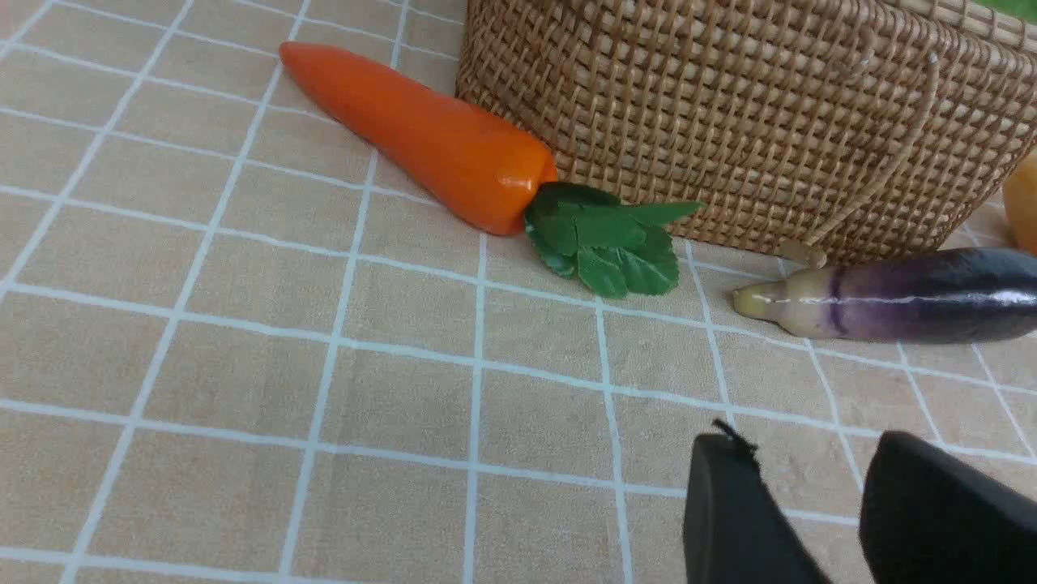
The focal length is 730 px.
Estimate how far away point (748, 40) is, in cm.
27.0
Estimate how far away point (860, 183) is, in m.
0.307
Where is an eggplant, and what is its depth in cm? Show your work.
Location: (907, 295)
Opposite edges: (883, 260), (886, 342)
Apparent size = √((886 - 883)² + (342 - 260)²) = 82 px
True size ≈ 3.7 cm
Depth = focal length · true size / apparent size = 730 · 3.7 / 82 = 32.9 cm
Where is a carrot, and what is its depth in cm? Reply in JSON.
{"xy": [421, 134], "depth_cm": 30.6}
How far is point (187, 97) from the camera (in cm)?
30.9
